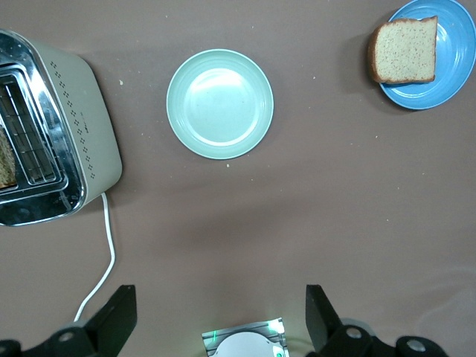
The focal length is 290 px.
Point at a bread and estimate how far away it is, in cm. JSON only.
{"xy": [402, 46], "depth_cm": 51.5}
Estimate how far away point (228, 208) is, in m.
0.61
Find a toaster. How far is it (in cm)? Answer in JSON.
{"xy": [60, 145], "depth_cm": 38.0}
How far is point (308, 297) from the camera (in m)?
0.14
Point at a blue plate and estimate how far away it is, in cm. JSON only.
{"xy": [457, 31], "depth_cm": 54.3}
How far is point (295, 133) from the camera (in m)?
0.58
